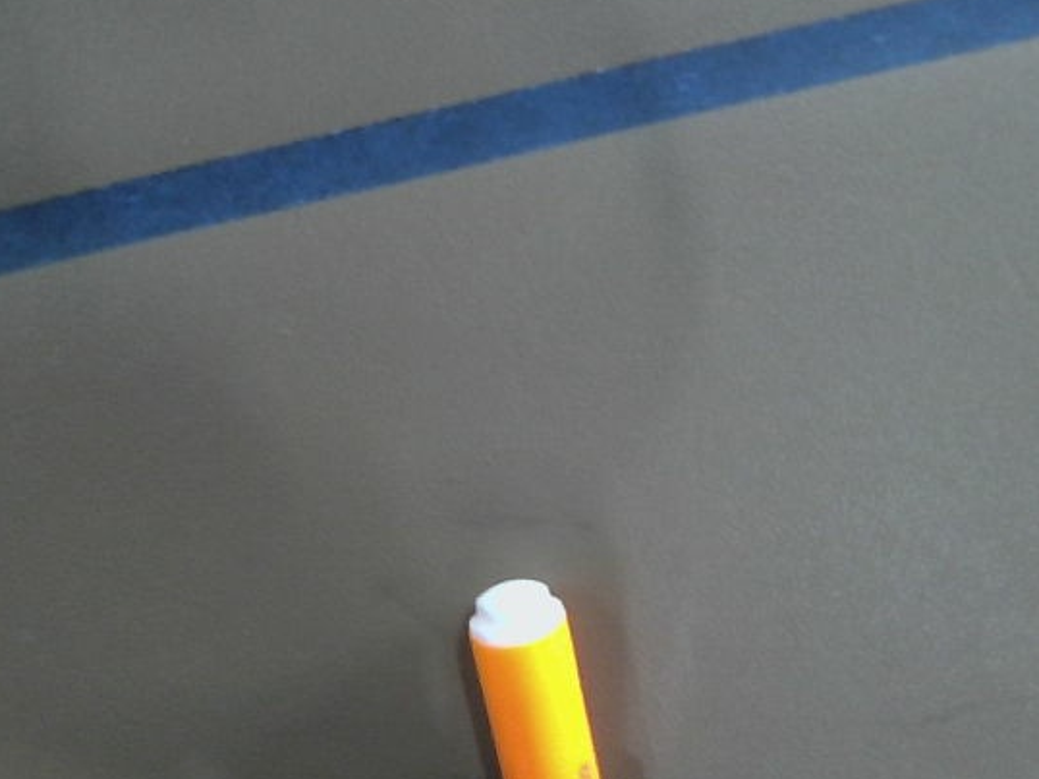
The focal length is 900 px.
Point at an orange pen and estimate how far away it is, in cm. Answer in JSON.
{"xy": [518, 627], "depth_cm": 14.3}
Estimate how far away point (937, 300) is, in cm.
15.0
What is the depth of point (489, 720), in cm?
15.0
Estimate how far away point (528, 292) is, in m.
0.149
